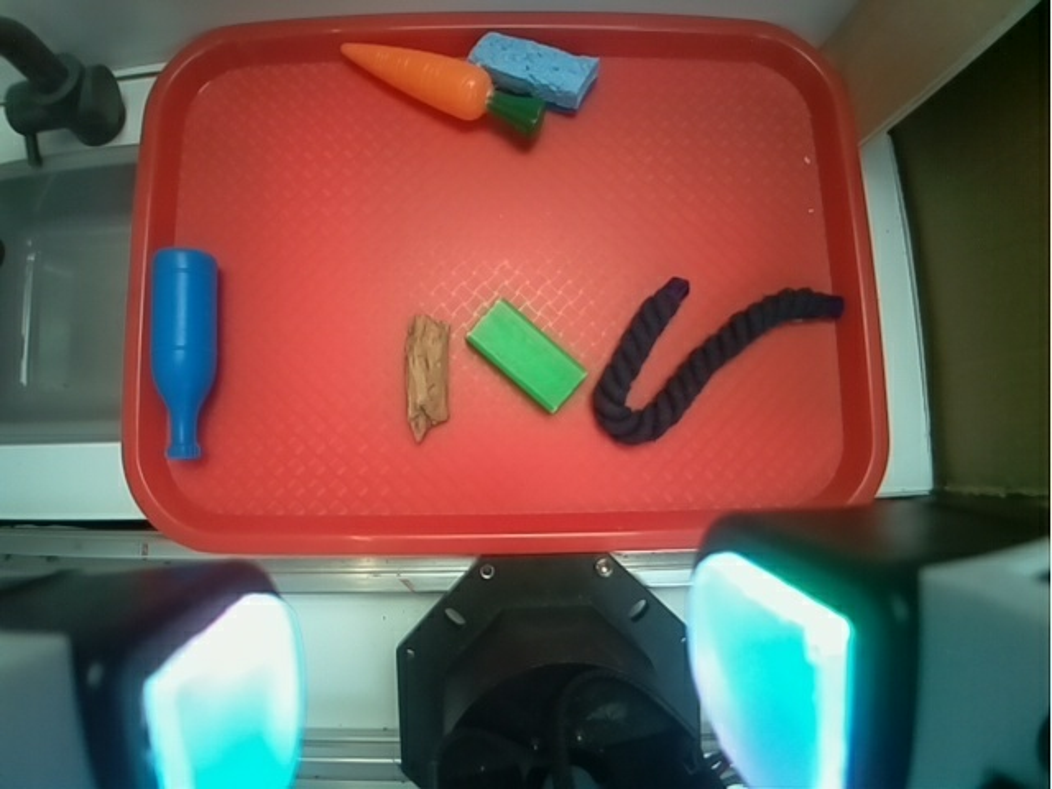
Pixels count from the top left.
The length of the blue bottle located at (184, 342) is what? 4.3 in
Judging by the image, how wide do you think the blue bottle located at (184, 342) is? 1.2 in
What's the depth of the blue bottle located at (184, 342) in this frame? 10.6 in
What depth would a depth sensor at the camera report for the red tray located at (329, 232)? 11.7 in
